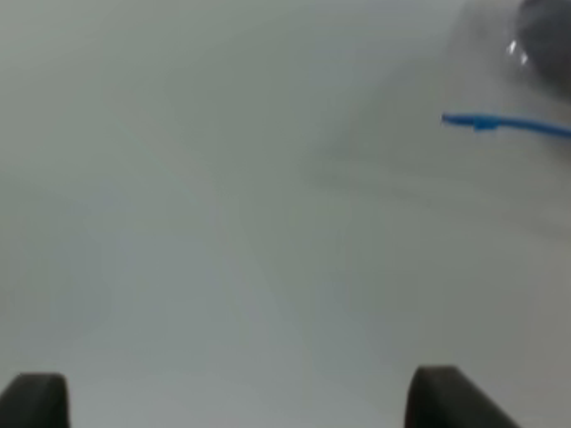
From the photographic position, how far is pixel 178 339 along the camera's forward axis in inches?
19.14

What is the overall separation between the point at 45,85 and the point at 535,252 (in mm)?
300

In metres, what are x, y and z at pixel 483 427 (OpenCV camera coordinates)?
(0.020, 0.022, 0.106)

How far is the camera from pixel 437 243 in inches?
21.51

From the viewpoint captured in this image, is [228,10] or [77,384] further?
[228,10]

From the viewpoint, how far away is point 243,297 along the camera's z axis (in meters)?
0.507

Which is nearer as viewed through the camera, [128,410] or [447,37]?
[128,410]

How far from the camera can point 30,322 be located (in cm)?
48.4

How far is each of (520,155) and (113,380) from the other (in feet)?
0.912

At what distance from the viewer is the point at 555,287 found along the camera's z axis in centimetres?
53.3

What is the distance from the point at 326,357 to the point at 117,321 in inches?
4.07

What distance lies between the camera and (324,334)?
49.8cm

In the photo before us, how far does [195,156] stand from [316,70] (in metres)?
0.111

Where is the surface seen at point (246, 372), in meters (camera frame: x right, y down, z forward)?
(-0.019, 0.075, 0.478)

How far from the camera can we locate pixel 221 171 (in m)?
0.566

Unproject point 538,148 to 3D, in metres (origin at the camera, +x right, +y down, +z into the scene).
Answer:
(0.148, -0.039, 0.605)

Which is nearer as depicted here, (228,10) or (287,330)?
(287,330)

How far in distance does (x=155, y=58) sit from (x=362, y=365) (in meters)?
0.252

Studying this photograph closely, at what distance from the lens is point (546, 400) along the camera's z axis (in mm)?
486

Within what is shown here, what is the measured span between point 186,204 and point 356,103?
0.444 ft

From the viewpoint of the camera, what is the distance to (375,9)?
0.688 m
